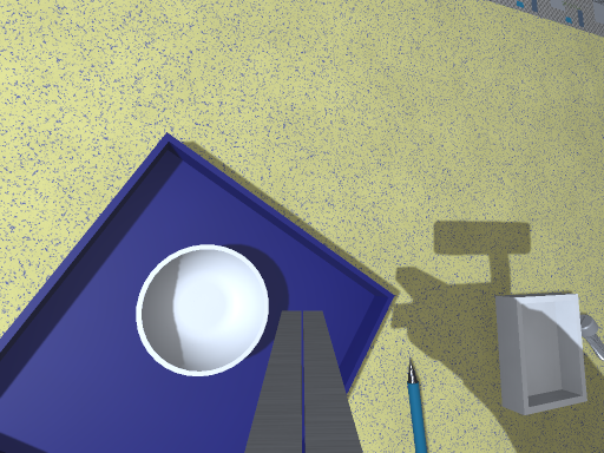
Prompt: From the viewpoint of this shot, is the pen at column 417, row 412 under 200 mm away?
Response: Nope.

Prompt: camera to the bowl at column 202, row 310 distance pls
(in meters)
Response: Approx. 0.258 m.

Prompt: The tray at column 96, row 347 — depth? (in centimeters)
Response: Approx. 23.5 cm.

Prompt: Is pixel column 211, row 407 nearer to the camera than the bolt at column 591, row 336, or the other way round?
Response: Pixel column 211, row 407.

